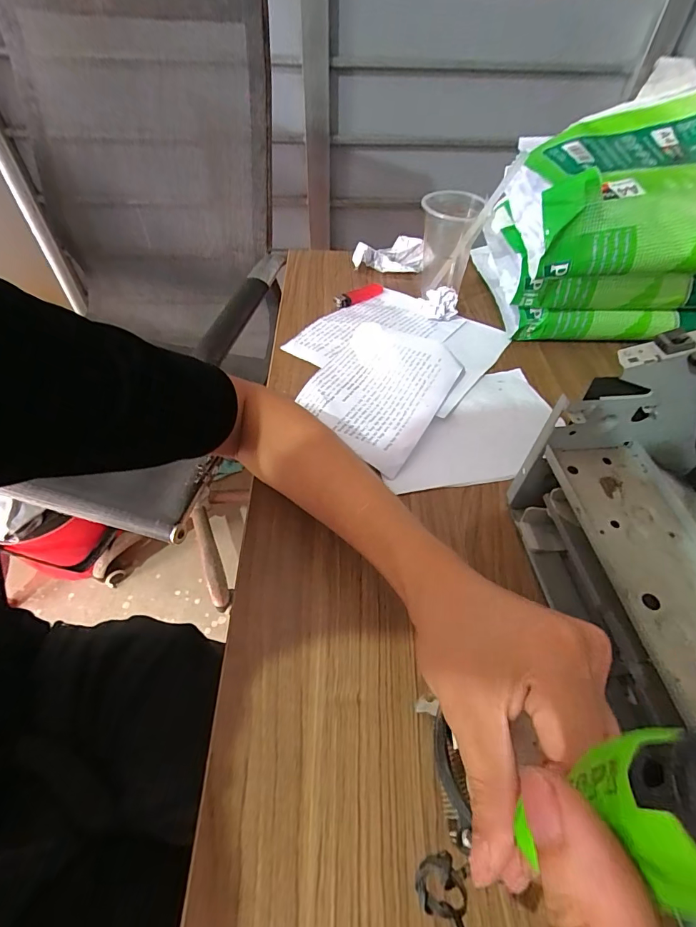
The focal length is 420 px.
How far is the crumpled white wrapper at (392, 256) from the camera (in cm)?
65.6
